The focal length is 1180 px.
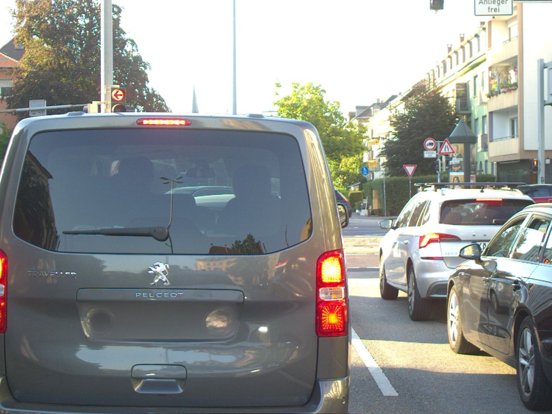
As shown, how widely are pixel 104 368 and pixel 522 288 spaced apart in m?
4.00

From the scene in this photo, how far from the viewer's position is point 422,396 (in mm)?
8911

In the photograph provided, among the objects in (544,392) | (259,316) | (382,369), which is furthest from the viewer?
(382,369)

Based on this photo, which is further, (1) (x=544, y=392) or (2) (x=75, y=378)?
(1) (x=544, y=392)

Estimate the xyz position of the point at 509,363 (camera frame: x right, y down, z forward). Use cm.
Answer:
(180, 120, 918)

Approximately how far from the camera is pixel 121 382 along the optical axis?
5507 millimetres

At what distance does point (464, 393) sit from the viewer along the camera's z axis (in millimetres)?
9180

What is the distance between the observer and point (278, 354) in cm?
553

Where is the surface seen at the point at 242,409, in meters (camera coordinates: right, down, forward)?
(-0.15, 0.93, 5.47)

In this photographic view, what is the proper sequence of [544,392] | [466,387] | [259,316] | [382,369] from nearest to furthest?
[259,316] → [544,392] → [466,387] → [382,369]

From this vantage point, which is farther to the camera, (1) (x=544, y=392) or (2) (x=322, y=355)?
(1) (x=544, y=392)

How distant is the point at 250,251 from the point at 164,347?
0.60 meters

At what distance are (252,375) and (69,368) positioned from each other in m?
0.85

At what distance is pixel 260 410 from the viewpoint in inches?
216

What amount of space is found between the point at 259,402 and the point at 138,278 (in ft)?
2.62

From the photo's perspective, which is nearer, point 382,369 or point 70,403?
point 70,403

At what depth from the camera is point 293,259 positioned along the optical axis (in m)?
5.51

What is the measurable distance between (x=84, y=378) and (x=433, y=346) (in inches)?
264

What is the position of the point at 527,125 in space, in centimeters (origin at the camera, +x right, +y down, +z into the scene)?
(1538, -494, 7265)

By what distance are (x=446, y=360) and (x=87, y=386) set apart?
19.0ft

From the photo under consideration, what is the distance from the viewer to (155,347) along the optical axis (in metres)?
5.50

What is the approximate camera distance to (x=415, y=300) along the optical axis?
549 inches

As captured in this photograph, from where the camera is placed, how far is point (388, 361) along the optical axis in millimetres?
10671
